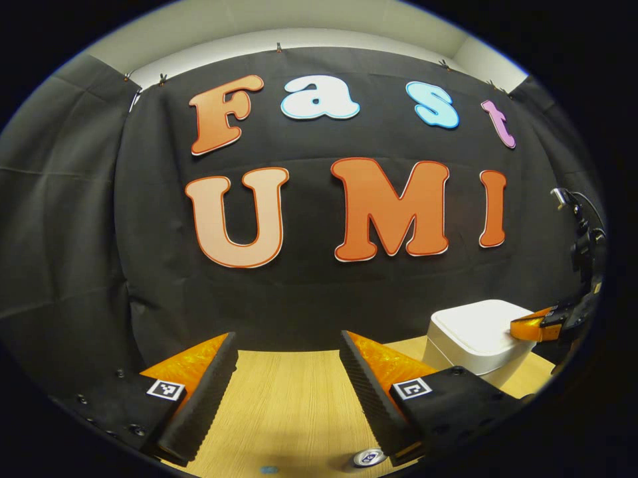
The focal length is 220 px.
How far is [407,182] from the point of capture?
21.19 inches

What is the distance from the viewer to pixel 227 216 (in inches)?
20.80

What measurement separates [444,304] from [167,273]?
2.804 feet

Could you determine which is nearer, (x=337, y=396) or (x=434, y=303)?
(x=337, y=396)

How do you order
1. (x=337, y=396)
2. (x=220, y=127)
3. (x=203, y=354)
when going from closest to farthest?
(x=203, y=354) → (x=337, y=396) → (x=220, y=127)

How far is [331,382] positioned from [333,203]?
1.720ft

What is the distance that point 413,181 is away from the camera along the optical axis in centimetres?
53.8

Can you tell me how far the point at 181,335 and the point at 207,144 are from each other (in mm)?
682

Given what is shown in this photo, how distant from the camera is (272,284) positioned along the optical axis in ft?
1.776

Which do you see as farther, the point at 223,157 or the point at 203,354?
the point at 223,157

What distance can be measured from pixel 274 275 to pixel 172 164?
1.663ft

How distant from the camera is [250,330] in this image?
0.548 meters

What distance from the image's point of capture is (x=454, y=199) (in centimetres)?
53.6

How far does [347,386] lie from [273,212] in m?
0.544

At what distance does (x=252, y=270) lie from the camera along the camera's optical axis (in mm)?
537

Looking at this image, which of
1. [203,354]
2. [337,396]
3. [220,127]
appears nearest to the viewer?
[203,354]

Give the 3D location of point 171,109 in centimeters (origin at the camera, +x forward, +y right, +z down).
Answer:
(49.3, -50.4, -54.9)

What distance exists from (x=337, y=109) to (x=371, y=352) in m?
0.660

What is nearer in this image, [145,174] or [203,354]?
[203,354]

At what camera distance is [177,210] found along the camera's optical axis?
52.0cm

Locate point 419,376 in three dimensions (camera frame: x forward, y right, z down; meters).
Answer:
(0.072, 0.051, 0.072)

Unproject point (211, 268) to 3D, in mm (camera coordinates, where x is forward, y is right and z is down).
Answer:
(532, -296, 94)

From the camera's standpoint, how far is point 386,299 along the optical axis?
0.560 m
